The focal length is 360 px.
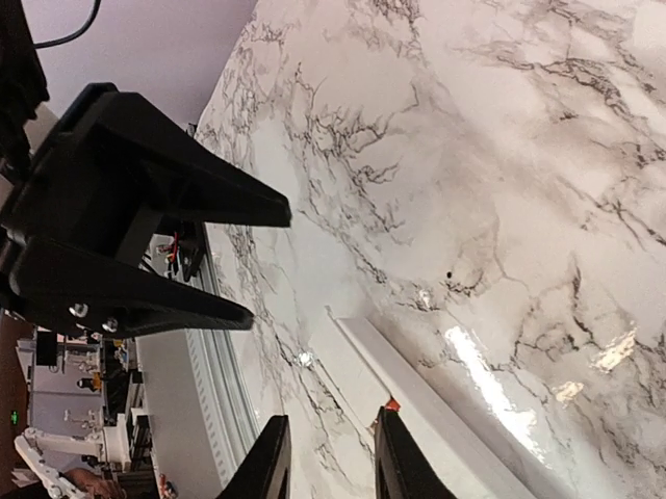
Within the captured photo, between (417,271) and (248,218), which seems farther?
(417,271)

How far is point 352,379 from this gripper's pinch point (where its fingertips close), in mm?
68

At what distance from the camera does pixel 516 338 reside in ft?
0.397

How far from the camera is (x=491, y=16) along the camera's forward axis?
14.0 cm

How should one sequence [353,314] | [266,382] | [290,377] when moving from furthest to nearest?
[266,382], [290,377], [353,314]

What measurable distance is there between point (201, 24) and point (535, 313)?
57.3cm

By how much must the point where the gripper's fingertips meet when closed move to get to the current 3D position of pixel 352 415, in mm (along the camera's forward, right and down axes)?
(62, 11, 28)

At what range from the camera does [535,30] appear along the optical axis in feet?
0.398

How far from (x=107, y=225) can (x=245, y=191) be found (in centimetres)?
6.7

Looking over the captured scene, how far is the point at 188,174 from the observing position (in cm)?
11.6

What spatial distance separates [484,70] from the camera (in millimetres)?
143

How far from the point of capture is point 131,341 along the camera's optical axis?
2097 mm

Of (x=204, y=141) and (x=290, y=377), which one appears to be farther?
(x=204, y=141)

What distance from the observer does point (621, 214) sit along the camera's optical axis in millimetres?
93

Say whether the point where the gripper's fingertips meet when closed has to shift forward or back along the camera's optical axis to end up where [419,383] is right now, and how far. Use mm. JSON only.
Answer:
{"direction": "forward", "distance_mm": 53}

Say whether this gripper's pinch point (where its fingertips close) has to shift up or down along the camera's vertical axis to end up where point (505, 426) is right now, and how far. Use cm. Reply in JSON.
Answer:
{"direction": "down", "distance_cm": 1.9}

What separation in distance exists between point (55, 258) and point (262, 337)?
200 mm

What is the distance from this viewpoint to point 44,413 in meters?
2.308

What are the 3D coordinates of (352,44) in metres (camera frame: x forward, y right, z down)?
(0.230, 0.020, -0.146)

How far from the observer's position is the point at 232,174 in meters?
0.118

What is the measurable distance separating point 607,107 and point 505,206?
5.9 cm

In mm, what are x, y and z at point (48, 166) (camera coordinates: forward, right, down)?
(100, -99, -29)

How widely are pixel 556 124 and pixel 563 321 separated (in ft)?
0.248

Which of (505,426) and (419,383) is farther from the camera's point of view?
(419,383)

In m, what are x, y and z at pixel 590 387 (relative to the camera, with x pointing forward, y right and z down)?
(0.094, 0.092, 0.048)

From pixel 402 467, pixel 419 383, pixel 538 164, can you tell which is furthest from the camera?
pixel 419 383

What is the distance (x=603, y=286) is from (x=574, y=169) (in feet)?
0.144
